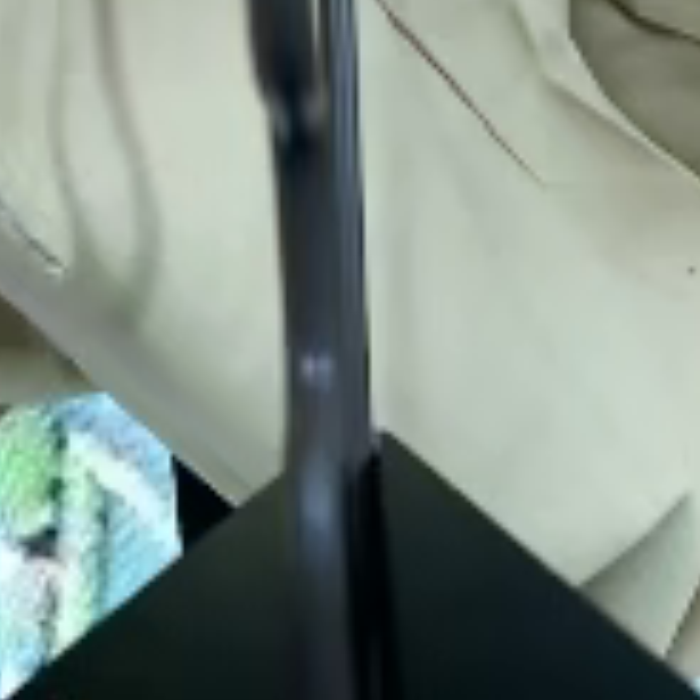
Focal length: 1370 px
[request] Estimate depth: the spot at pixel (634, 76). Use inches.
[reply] The depth is 14 inches.
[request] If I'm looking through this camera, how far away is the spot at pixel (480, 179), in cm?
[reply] 28 centimetres or so.
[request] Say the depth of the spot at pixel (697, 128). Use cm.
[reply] Maybe 35 centimetres.
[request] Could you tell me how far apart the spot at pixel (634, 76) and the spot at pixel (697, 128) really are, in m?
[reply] roughly 0.02 metres
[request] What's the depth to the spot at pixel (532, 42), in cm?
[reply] Approximately 30 centimetres.
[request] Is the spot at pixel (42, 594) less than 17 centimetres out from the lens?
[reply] Nope.
